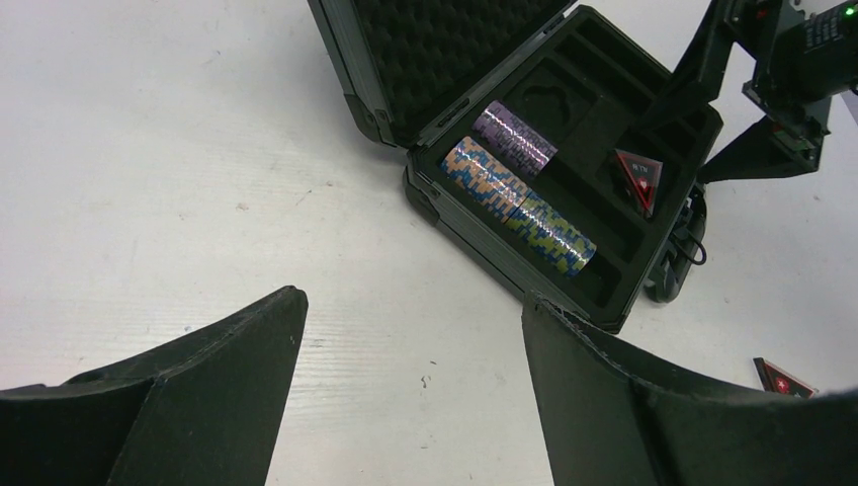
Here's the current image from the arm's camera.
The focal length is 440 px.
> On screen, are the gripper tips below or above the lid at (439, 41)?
below
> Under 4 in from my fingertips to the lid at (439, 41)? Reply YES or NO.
NO
